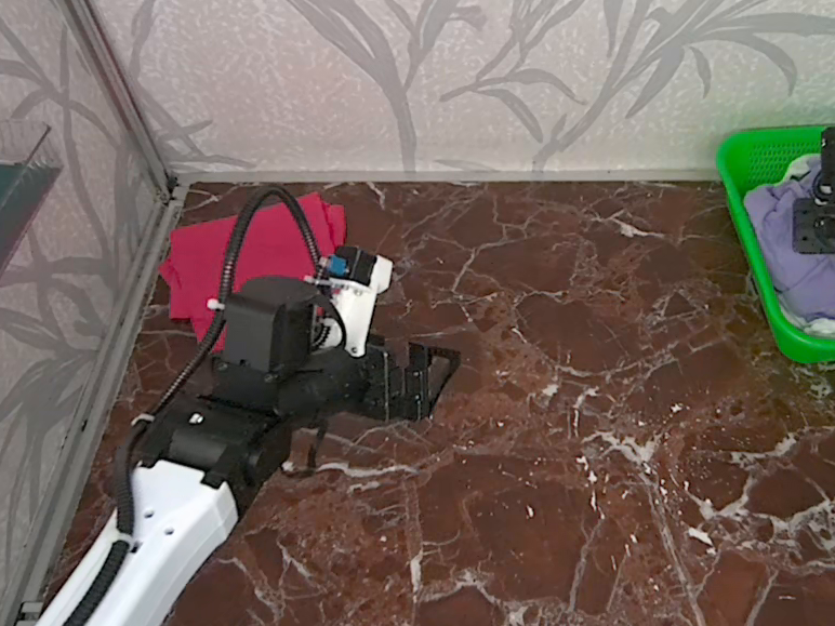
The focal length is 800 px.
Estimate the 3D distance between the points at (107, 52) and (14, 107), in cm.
17.4
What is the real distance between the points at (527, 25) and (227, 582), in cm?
77.4
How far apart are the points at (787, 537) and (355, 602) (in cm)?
47.8
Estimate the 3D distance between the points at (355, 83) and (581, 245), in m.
0.404
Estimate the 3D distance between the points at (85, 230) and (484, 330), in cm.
56.0
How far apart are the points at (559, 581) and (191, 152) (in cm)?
84.8
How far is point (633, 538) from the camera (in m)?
0.881
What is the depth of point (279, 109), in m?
1.190
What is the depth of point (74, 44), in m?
1.040
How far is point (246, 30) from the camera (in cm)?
108.1
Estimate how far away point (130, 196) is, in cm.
120.9
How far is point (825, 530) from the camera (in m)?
0.892
